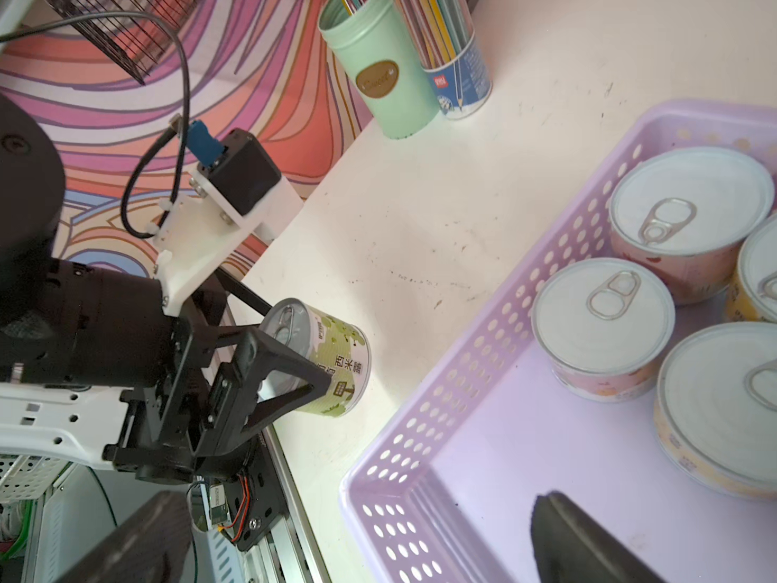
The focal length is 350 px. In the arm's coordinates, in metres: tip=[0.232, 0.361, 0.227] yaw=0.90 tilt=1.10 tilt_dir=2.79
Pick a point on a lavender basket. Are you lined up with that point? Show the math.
Lavender basket: pixel (494, 438)
Going straight down, the gripper lands at: (528, 533)
Offset right in the image ~ -0.012 m
Offset up in the image ~ 0.063 m
Image right, in the arm's axes = (cos(yaw), sin(yaw)) = (cos(0.90), sin(0.90)) = (0.622, 0.783)
Image up, in the arm's axes = (-sin(yaw), cos(yaw)) = (-0.783, 0.622)
Move = offset right * image right + offset up * image up = -0.012 * (0.622, 0.783) + 0.063 * (-0.783, 0.622) = (-0.057, 0.030) m
New position = tip + move = (0.232, 0.361) + (-0.057, 0.030) = (0.175, 0.391) m
Distance to move = sqrt((-0.057)**2 + 0.030**2) = 0.064 m
Lined up (within 0.02 m)? 0.064 >= 0.02, so no
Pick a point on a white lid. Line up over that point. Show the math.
White lid: pixel (596, 290)
Going straight down, the gripper lands at: (528, 533)
Offset right in the image ~ 0.083 m
Offset up in the image ~ 0.127 m
Image right, in the arm's axes = (cos(yaw), sin(yaw)) = (cos(0.90), sin(0.90)) = (0.622, 0.783)
Image up, in the arm's axes = (-sin(yaw), cos(yaw)) = (-0.783, 0.622)
Move = offset right * image right + offset up * image up = 0.083 * (0.622, 0.783) + 0.127 * (-0.783, 0.622) = (-0.048, 0.144) m
New position = tip + move = (0.232, 0.361) + (-0.048, 0.144) = (0.184, 0.505) m
Distance to move = sqrt((-0.048)**2 + 0.144**2) = 0.152 m
Lined up to begin with (within 0.02 m)? 0.152 >= 0.02, so no
